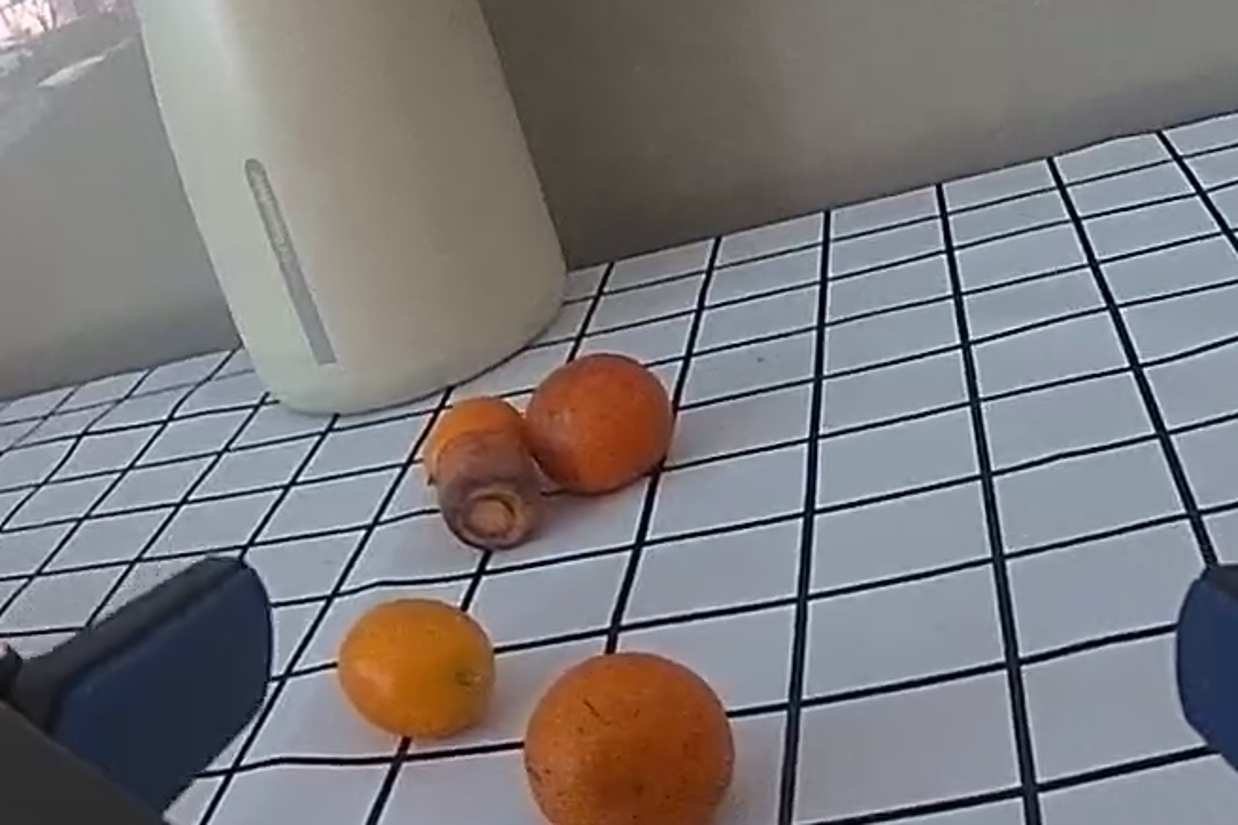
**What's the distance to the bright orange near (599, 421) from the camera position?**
39.9 cm

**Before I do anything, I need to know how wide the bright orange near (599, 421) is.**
4.2 cm

